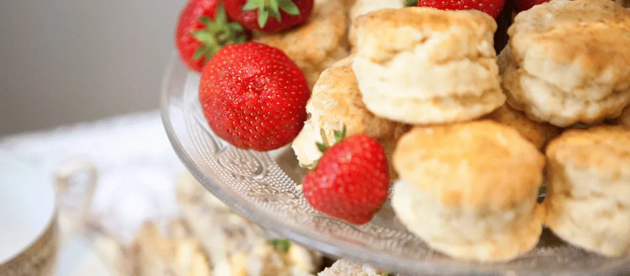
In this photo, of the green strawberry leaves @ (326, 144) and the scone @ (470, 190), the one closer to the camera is the scone.
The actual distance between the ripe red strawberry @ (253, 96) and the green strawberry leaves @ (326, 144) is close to 1.7 inches.
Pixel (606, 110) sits 10.3 inches from the camera.
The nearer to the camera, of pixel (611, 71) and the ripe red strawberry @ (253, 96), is pixel (611, 71).
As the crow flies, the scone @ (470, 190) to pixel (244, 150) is 4.7 inches.
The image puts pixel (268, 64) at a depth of 12.2 inches.
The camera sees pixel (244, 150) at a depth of 12.7 inches.
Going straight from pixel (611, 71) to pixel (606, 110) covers 0.6 inches.
